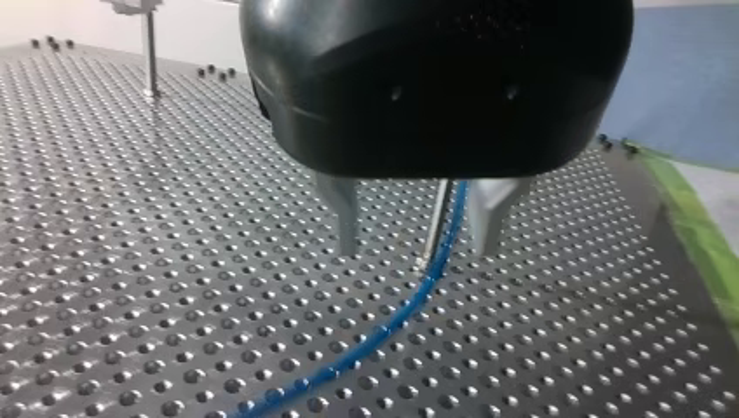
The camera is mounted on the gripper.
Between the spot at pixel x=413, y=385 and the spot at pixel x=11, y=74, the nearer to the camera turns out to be the spot at pixel x=413, y=385.
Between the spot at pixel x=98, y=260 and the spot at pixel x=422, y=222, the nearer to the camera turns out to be the spot at pixel x=98, y=260.
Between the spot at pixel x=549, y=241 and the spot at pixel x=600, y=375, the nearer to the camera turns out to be the spot at pixel x=600, y=375.
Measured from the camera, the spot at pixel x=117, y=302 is 289mm away.
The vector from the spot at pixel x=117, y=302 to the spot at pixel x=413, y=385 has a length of 166mm.
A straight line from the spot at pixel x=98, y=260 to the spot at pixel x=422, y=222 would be 226mm long.
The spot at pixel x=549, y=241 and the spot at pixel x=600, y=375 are 147mm apart.
